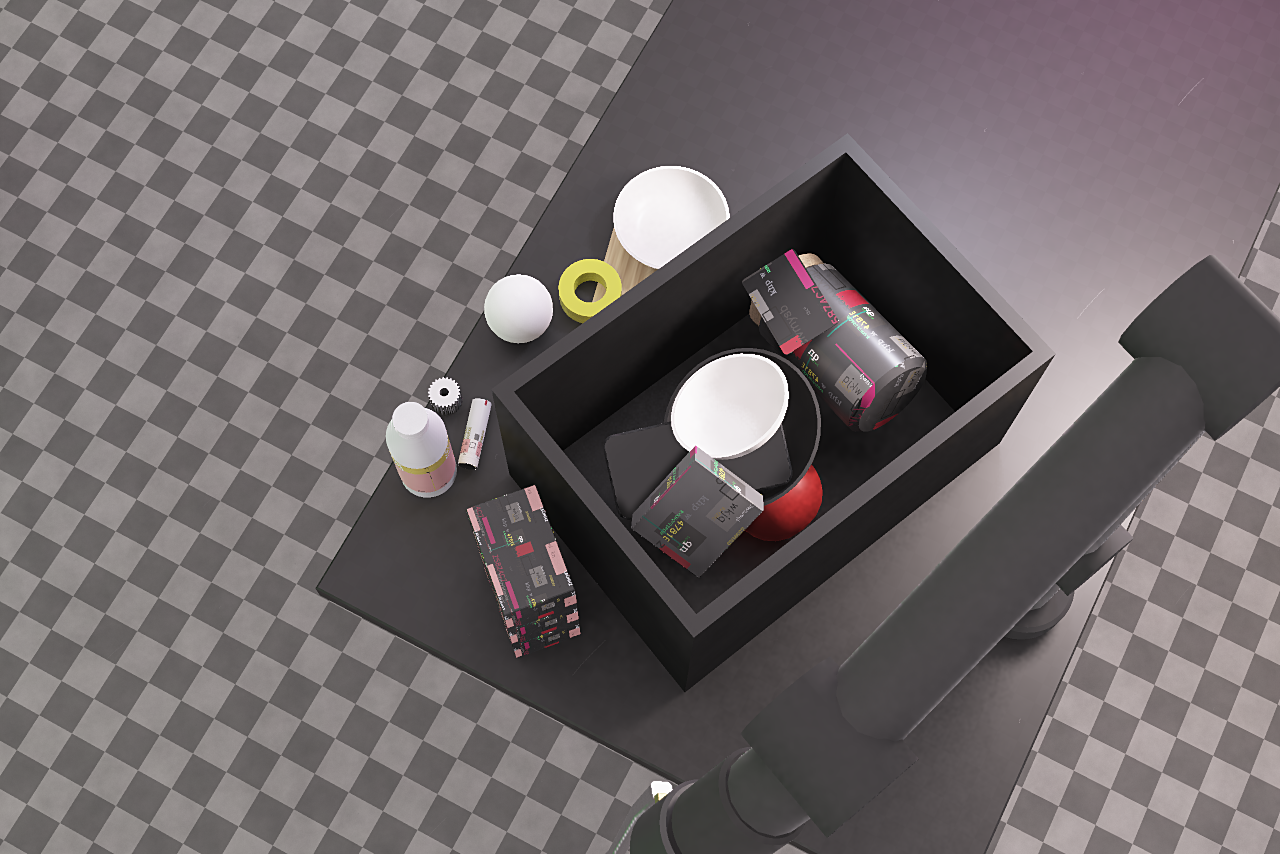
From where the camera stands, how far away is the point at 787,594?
143.7 centimetres

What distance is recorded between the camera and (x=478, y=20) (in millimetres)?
2727

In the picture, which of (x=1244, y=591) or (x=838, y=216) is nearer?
(x=838, y=216)

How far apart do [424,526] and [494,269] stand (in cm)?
108.2

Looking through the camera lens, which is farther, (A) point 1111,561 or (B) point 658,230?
(B) point 658,230

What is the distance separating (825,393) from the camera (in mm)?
1441

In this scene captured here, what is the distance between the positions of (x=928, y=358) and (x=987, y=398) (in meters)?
0.207

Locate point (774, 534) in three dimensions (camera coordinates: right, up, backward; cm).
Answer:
(11.9, -9.5, -148.8)

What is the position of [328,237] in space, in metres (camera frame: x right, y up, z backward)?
(-0.481, 0.292, -2.593)

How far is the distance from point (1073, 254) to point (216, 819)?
1.386 metres

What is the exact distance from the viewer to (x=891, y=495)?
138.5 centimetres

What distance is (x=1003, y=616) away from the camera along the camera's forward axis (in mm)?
923

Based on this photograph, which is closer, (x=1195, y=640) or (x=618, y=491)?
(x=618, y=491)

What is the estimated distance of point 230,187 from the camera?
2.621m

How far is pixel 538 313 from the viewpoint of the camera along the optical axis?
5.123 feet

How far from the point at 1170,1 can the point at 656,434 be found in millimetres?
765

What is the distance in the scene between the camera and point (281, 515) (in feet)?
8.005
